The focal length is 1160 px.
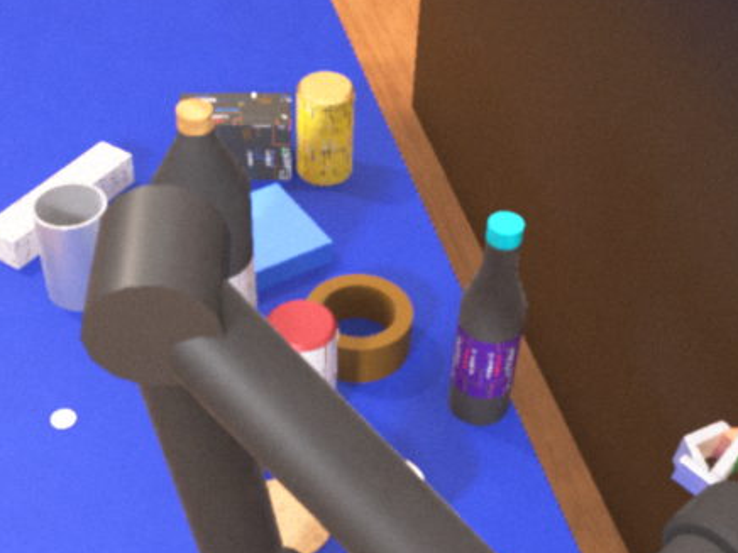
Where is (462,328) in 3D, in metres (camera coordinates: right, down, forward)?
(0.086, 0.048, 1.060)

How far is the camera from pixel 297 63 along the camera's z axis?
1.592 meters

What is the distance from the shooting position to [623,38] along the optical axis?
1557 mm

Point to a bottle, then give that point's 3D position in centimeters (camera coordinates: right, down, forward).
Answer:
(490, 328), at (10.8, 4.7, 103.7)

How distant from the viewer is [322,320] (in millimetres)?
1053

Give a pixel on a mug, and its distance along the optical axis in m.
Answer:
(68, 244), 1.161 m

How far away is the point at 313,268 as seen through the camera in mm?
1285

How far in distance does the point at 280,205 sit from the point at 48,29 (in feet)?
1.769

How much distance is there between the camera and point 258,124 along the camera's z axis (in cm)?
134.5

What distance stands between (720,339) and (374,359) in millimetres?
496

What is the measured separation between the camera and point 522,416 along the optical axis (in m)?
1.969

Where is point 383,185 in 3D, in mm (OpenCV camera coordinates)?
(17, -110, 1401)

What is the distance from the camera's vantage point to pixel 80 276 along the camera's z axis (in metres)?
1.192

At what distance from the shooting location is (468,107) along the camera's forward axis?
7.361 feet

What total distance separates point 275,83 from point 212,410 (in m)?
1.003
